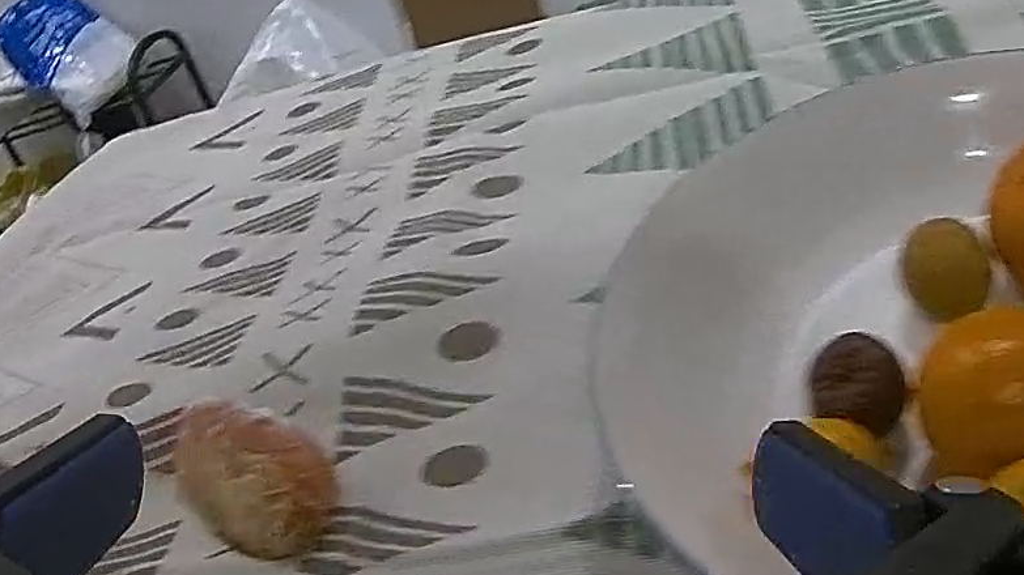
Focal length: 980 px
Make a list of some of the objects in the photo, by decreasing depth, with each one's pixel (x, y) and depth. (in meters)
1. green olive: [946, 267]; 0.219 m
2. dark brown round fruit: [857, 378]; 0.199 m

